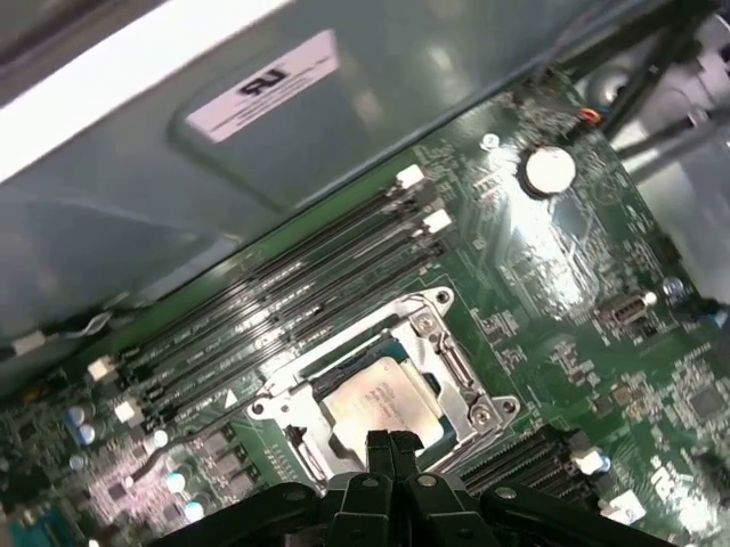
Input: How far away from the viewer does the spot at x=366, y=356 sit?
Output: Roughly 19.3 cm.
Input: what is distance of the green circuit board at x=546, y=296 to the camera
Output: Roughly 19.6 cm.
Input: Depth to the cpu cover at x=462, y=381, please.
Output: Roughly 19.2 cm.
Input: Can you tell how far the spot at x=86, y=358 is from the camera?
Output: Roughly 20.0 cm.
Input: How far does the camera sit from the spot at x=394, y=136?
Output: Roughly 17.5 cm.
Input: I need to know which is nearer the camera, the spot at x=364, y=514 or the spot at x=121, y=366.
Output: The spot at x=364, y=514.
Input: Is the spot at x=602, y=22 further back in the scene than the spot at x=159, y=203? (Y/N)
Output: Y.
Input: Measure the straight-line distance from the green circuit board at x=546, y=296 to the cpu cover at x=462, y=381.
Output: Roughly 5.2 cm.
